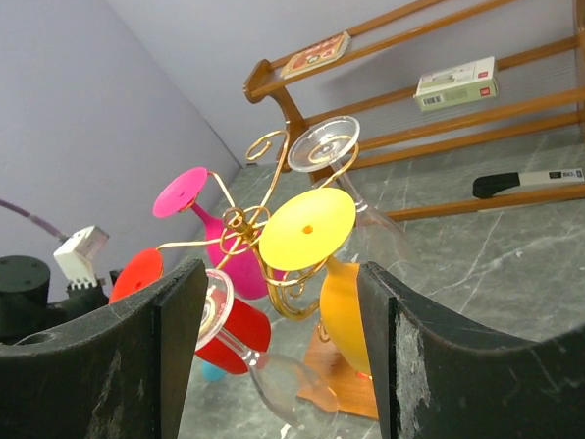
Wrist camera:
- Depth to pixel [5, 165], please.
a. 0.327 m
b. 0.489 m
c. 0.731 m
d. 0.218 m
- c.
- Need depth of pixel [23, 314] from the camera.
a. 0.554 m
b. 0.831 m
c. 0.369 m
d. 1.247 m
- c.
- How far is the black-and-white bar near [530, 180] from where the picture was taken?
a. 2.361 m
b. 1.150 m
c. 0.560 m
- c.
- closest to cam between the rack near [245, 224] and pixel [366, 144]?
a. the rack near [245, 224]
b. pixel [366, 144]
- a.
